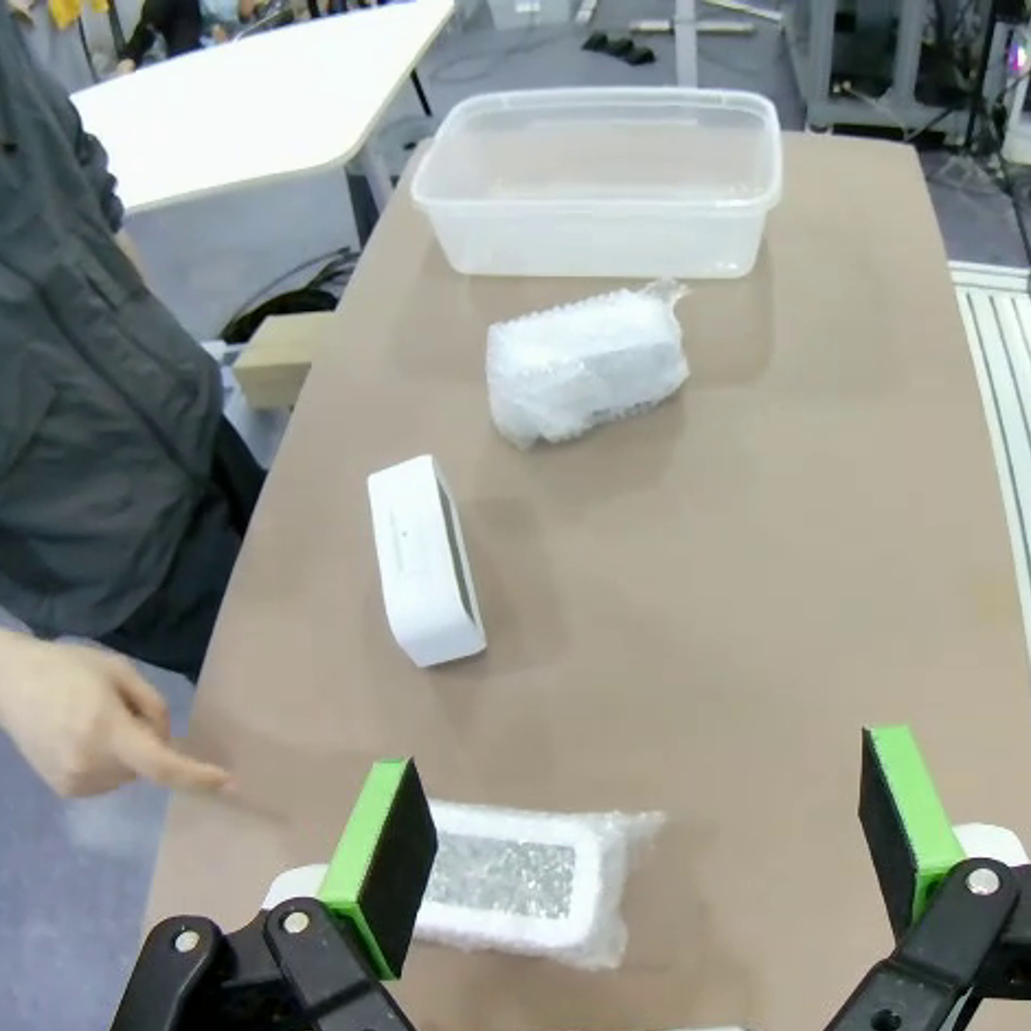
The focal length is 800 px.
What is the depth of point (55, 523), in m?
0.538
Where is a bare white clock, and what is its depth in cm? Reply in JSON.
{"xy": [426, 560], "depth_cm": 49.2}
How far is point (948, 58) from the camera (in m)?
2.266
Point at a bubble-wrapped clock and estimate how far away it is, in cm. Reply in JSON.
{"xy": [512, 885], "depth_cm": 40.3}
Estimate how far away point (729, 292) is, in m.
0.705
